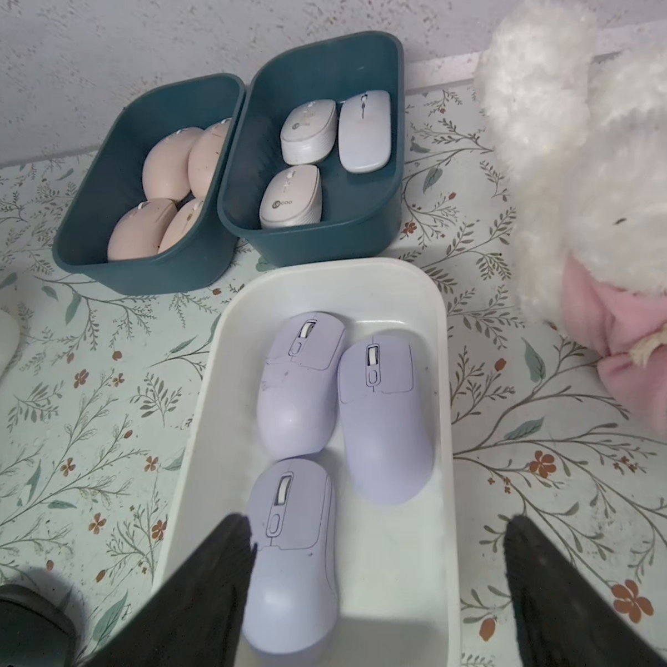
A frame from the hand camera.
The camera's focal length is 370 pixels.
Drawing a vertical divider line midway between the lilac mouse at (290, 605) and the black mouse at (13, 628), which side of it is the lilac mouse at (290, 605) on, right or left? Right.
Seen from the camera, does reaching the black mouse at (13, 628) from its right put the hand between the lilac mouse at (290, 605) and the black mouse at (13, 628)? Yes.
